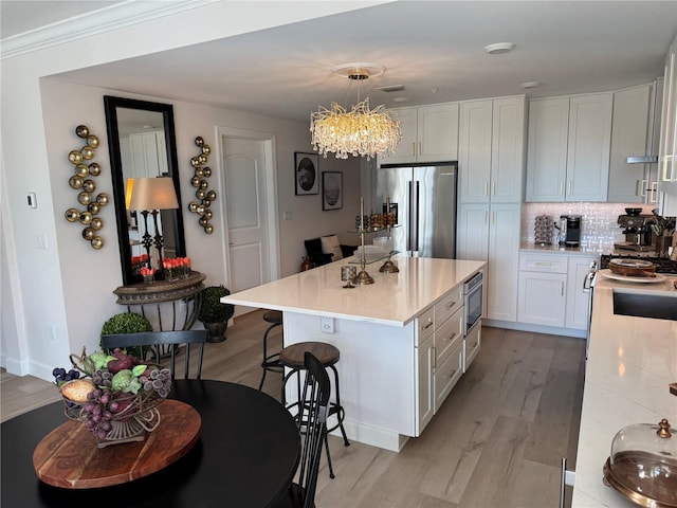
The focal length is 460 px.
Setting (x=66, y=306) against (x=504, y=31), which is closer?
(x=504, y=31)

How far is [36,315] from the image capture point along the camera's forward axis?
3.82 metres

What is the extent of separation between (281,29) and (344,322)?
1.64m

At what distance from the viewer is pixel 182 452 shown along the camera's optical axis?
1374 millimetres

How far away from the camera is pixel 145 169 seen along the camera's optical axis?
164 inches

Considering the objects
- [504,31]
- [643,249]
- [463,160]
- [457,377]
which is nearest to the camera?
[504,31]

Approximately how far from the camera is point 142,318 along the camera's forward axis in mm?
3801

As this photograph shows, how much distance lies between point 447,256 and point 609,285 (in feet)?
6.94

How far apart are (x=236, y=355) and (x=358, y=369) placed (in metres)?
1.89

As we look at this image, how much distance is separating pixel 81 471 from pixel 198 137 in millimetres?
3889

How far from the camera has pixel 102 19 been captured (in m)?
2.81

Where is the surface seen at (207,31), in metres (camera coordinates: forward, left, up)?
(2.49, 0.71, 1.21)

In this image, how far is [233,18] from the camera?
7.89ft

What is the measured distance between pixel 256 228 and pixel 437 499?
404 centimetres

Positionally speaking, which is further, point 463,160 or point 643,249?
point 463,160

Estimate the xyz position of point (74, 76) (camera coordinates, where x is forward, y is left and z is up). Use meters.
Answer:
(3.33, 1.91, 1.28)

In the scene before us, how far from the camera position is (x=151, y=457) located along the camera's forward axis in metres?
1.33

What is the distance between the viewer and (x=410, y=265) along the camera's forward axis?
3.86 meters

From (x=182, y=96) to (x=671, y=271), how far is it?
165 inches

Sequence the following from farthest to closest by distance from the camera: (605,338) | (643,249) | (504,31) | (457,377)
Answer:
(643,249) → (457,377) → (504,31) → (605,338)

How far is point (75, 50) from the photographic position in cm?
305

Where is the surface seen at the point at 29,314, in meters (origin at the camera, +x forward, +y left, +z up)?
(3.88, 2.61, -0.51)
